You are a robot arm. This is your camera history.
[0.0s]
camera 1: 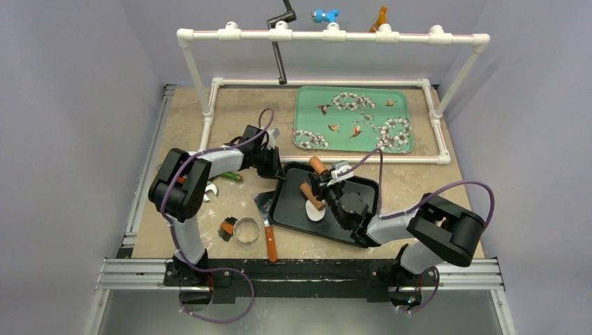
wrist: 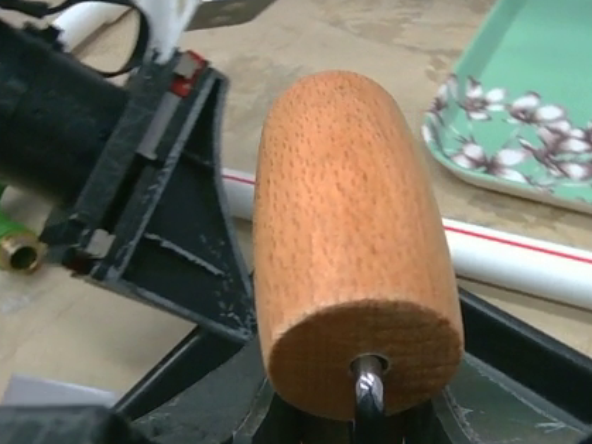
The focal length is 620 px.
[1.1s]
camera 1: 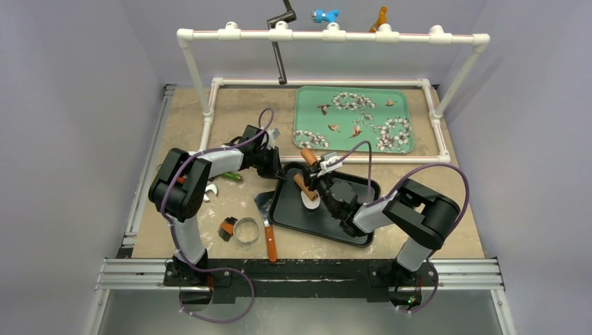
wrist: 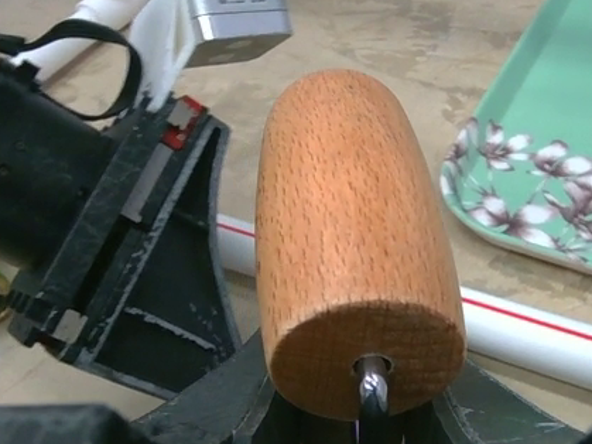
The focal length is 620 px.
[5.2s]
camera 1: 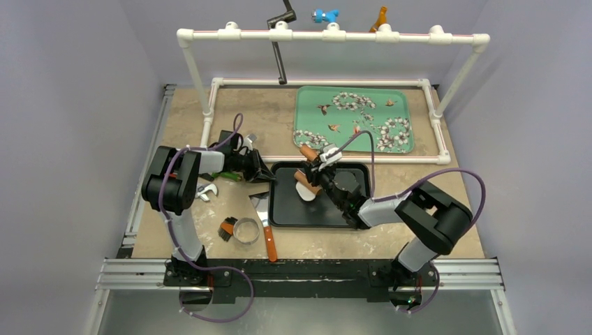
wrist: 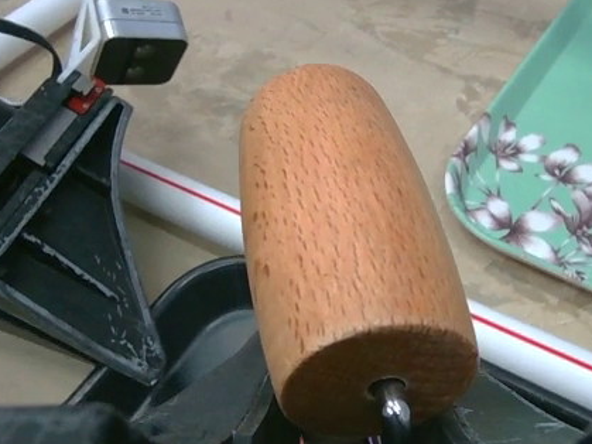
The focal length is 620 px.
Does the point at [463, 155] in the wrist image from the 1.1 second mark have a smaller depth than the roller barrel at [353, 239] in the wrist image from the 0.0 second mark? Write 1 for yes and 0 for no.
0
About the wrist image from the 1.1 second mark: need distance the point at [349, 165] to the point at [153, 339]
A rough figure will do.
~16 cm
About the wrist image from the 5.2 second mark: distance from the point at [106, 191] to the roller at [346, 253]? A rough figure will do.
~21 cm
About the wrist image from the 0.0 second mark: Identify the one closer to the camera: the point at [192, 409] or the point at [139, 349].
the point at [192, 409]
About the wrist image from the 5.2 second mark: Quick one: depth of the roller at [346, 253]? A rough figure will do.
~8 cm
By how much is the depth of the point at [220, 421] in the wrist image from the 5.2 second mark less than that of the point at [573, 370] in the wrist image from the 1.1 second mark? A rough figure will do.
15 cm
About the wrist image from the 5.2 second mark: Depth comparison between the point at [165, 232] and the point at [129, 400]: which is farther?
the point at [165, 232]
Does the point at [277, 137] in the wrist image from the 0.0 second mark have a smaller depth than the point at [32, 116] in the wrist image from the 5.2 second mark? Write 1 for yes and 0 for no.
1
